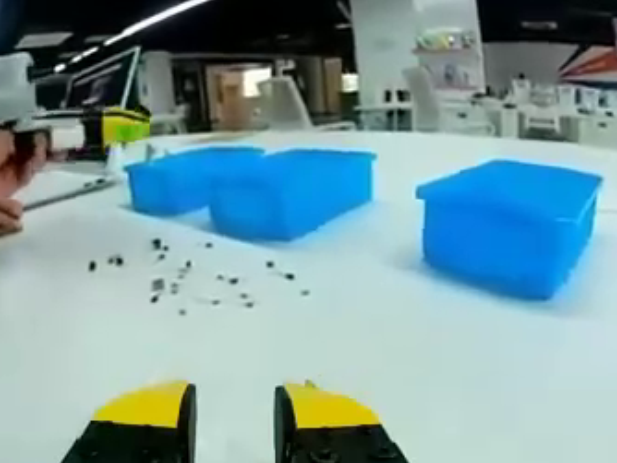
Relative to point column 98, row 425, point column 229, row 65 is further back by 171 inches.
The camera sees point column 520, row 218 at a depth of 8 inches.
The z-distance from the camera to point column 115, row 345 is 8 inches.
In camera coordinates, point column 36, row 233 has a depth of 15 inches.
